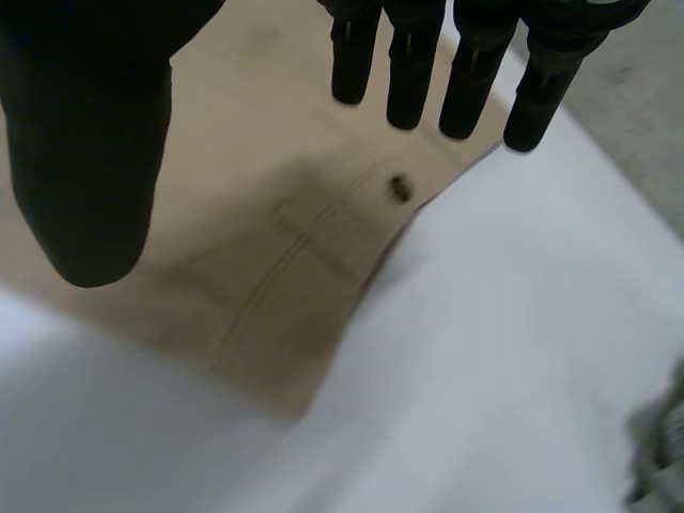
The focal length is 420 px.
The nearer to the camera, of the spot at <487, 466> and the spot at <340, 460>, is the spot at <340, 460>.
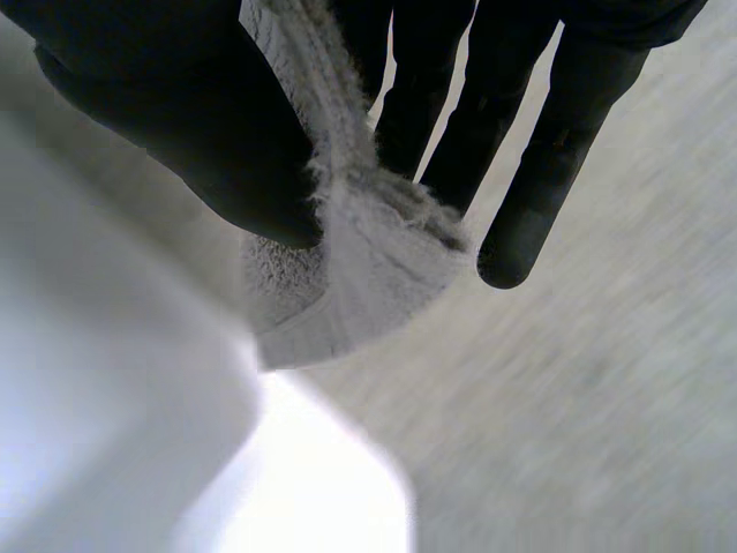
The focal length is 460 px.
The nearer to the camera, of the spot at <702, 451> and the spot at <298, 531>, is the spot at <298, 531>.
